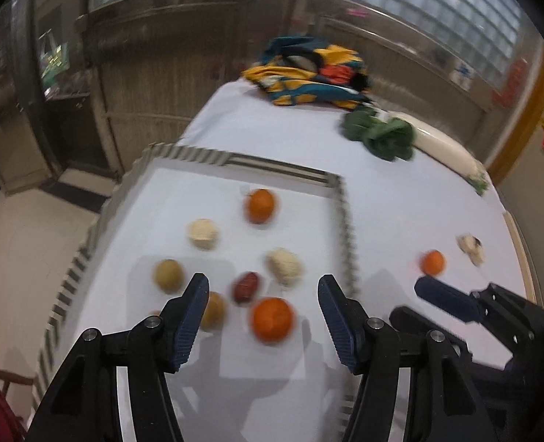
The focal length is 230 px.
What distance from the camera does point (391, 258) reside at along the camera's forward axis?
22.7cm

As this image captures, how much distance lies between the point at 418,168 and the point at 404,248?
9.07 inches

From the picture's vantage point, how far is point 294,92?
1.300ft

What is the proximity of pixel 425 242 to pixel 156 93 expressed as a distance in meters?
0.896

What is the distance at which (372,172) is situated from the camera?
12.71 inches

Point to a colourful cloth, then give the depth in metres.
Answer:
(309, 77), 0.402 metres

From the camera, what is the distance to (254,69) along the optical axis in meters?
0.382

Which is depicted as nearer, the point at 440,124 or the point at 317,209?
the point at 317,209

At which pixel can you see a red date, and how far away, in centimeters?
(245,287), 16.5 centimeters

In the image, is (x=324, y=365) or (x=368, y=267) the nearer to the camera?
(x=324, y=365)

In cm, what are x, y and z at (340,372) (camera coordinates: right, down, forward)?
(5.6, 12.2, 14.7)

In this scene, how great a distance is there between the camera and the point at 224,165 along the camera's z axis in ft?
0.799

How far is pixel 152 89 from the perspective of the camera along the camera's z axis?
64.1 centimetres

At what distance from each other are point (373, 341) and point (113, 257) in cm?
21.0

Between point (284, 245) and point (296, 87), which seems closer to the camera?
point (284, 245)

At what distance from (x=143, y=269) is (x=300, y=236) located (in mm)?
152

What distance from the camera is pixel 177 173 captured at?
9.70 inches

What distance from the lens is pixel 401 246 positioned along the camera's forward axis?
0.791ft

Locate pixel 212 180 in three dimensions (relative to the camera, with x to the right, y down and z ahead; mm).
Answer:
(-67, -47, 249)

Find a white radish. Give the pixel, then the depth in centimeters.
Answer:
(448, 151), 39.0 centimeters
